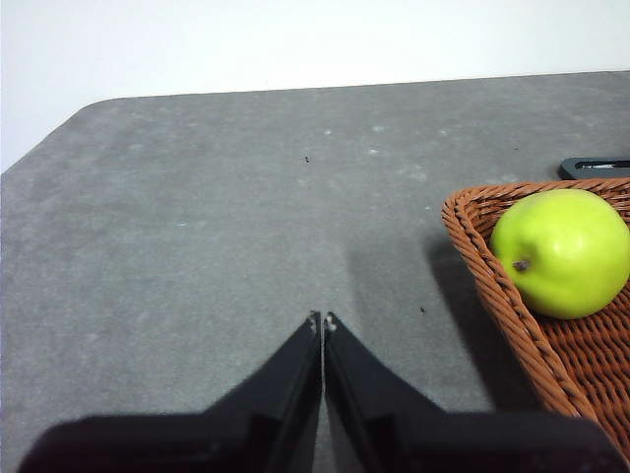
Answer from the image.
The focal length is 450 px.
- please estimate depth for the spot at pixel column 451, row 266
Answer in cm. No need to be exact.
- 33 cm from the camera.
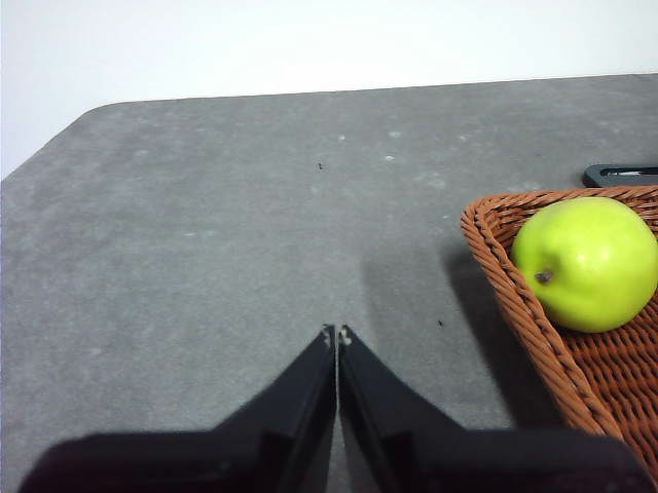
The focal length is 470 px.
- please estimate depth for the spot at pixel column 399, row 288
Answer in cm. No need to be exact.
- 33 cm from the camera.
